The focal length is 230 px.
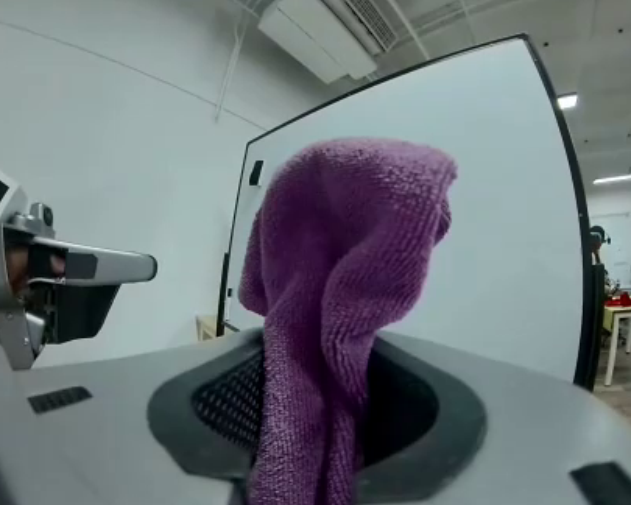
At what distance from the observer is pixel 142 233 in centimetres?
114.8

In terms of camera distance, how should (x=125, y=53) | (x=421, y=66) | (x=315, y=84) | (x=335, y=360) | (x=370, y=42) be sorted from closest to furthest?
1. (x=335, y=360)
2. (x=421, y=66)
3. (x=125, y=53)
4. (x=370, y=42)
5. (x=315, y=84)

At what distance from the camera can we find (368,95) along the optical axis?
62.8cm

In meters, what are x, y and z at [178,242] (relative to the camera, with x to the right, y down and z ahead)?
(-0.811, -0.042, 1.293)

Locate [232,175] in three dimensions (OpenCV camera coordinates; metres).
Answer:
(-0.571, -0.517, 1.508)

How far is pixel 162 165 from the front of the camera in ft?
3.894

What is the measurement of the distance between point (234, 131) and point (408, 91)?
133.1 cm

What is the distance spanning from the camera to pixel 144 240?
115.7cm

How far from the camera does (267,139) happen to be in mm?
981

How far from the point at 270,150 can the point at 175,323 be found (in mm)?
1138

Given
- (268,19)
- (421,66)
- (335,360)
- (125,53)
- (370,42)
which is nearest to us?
(335,360)

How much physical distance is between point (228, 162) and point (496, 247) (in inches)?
61.55

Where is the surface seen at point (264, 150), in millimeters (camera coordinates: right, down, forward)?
(-236, -456, 986)

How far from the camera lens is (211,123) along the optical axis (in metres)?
1.360

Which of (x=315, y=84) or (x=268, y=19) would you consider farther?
(x=315, y=84)

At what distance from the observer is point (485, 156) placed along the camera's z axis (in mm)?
415

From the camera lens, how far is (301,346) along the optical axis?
7.8cm

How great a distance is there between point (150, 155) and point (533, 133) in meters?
1.650

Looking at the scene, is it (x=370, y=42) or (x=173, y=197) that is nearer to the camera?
(x=173, y=197)

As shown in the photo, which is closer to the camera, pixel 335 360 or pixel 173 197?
pixel 335 360

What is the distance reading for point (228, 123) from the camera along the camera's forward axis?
1.443m

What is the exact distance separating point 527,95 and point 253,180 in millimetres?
959

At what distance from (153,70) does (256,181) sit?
1.112m
